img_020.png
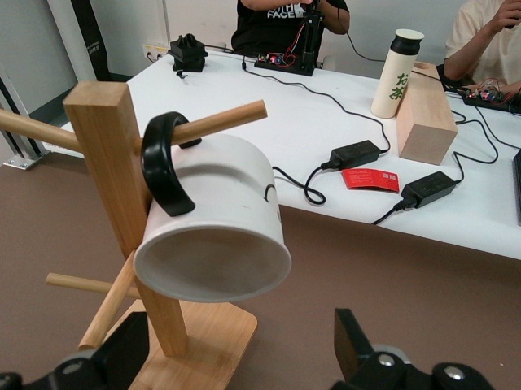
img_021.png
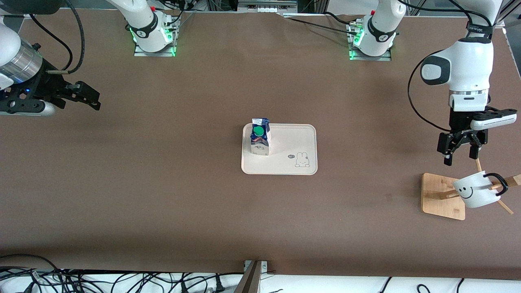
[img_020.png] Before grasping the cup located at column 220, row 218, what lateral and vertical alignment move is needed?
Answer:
0.5 inches left, 2.0 inches up
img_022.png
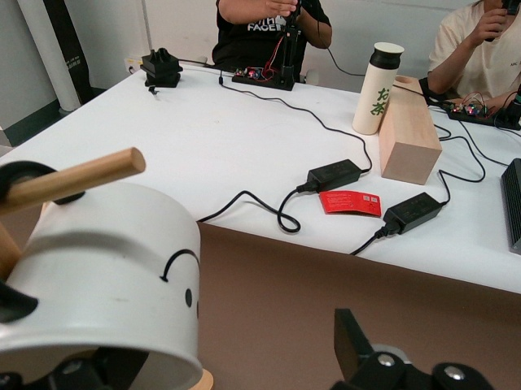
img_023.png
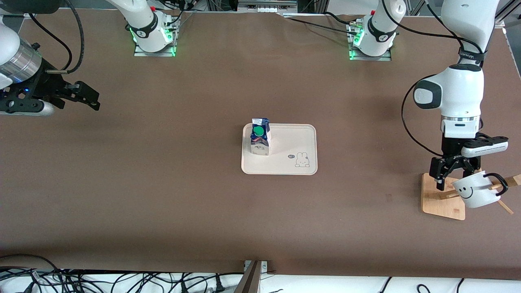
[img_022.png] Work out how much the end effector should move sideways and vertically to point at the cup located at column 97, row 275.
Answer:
2.2 inches left, 1.4 inches up
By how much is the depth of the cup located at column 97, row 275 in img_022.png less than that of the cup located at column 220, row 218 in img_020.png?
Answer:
1.6 inches
